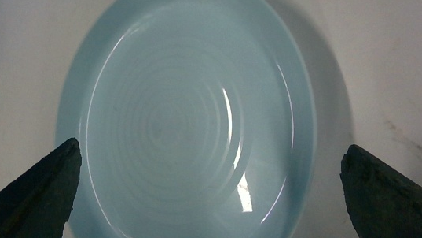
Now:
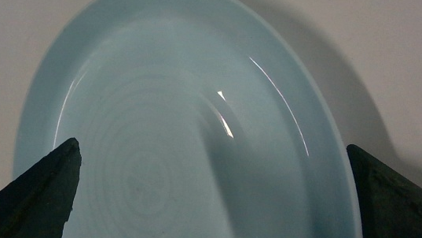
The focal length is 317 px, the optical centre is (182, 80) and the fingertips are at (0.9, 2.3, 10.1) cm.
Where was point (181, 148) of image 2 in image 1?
[198, 101]
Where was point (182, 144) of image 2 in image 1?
[199, 98]
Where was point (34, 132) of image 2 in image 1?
[78, 83]
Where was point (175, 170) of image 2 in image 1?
[191, 117]
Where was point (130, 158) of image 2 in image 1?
[156, 106]
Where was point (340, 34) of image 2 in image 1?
[324, 23]
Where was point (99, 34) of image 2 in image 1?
[142, 9]
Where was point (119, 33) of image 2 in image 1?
[159, 10]
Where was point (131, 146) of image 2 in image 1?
[158, 97]
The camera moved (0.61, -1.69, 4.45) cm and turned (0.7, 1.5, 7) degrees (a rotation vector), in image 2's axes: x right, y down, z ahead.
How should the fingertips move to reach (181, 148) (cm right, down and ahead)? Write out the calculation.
Same point in image 1: (198, 101)
Lens distortion: small
Corrected for the turn = (198, 101) rotated by (-0.7, -1.5, -7) degrees = (192, 103)
Shift in y = 103 − 148 = -45 px
Pixels from centre = 103 − 80 = 23 px
Depth = (focal length × move down − pixels from centre × move ahead) / shift = (317 × (-1.69) − 23 × 4.45) / (-45) = (-535.73 − 102.35) / (-45) = -638.08 / (-45) = 14.2 cm
Right of the camera = (x − centre x) × depth / focal length = (181 − 182) × 14.2 / 317 = 0.0 cm
Down from the camera = (y − centre y) × depth / focal length = (148 − 80) × 14.2 / 317 = 3.0 cm
From the fingertips = (right, down, depth) − fingertips = (0.0, 3.0, 14.2) − (0.9, 2.3, 10.1) = (-0.9, 0.7, 4.1) cm
Is that point where the fingertips would close? no
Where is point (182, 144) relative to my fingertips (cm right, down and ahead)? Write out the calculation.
Same point in image 1: (199, 98)
Lens distortion: small
Corrected for the turn = (199, 98) rotated by (-0.7, -1.5, -7) degrees = (193, 100)
Shift in y = 100 − 144 = -44 px
Pixels from centre = 100 − 80 = 20 px
Depth = (focal length × move down − pixels from centre × move ahead) / shift = (317 × (-1.69) − 20 × 4.45) / (-44) = (-535.73 − 89) / (-44) = -624.73 / (-44) = 14.2 cm
Right of the camera = (x − centre x) × depth / focal length = (182 − 182) × 14.2 / 317 = 0.0 cm
Down from the camera = (y − centre y) × depth / focal length = (144 − 80) × 14.2 / 317 = 2.9 cm
From the fingertips = (right, down, depth) − fingertips = (0.0, 2.9, 14.2) − (0.9, 2.3, 10.1) = (-0.9, 0.6, 4.1) cm
Is that point where the fingertips would close? no
